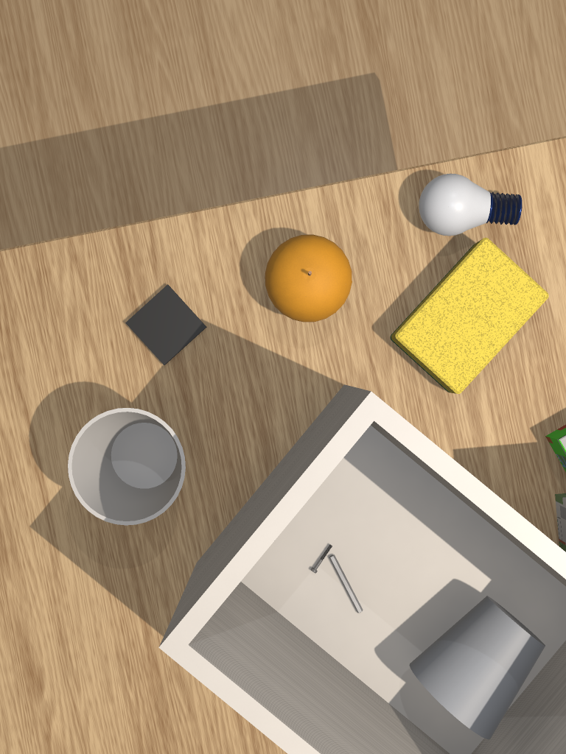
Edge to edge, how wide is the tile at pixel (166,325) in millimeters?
49
